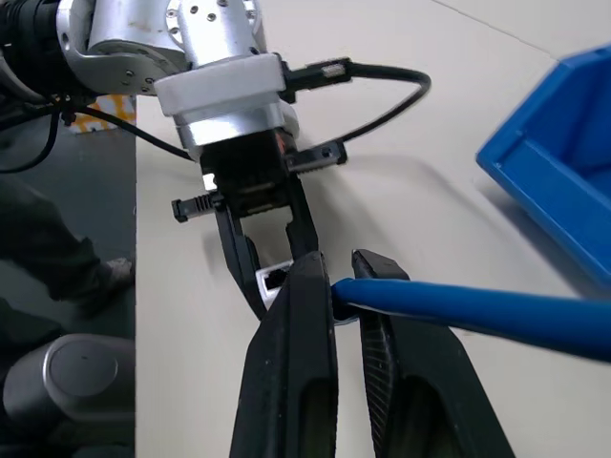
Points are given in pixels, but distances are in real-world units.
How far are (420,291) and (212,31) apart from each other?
0.485ft

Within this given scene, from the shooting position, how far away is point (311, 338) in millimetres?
65

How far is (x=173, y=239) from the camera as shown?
26.1 cm

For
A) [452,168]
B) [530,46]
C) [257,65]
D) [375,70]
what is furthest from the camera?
[530,46]

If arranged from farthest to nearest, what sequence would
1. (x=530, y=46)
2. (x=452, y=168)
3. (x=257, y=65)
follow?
(x=530, y=46) → (x=452, y=168) → (x=257, y=65)

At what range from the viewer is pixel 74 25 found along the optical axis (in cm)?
19.0

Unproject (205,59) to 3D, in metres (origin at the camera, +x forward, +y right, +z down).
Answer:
(0.156, -0.039, -0.072)

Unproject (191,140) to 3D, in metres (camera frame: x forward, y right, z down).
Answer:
(0.149, -0.043, -0.036)

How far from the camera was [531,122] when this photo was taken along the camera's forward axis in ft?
0.66

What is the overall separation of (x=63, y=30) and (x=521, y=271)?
0.28m

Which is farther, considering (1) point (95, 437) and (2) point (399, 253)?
(1) point (95, 437)

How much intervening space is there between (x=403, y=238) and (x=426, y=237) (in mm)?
14

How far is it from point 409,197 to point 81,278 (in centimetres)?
88.3

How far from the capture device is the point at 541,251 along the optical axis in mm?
214

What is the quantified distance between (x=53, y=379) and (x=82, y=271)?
0.67m

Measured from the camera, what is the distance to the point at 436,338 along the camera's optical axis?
6.6 centimetres

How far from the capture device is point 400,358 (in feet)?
0.20

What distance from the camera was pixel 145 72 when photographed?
0.663 feet

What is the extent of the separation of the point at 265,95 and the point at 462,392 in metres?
0.12

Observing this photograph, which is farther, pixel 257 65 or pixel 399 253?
pixel 399 253

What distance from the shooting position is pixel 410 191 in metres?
0.26

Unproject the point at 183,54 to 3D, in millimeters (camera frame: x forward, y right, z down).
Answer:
(186, -58, -88)
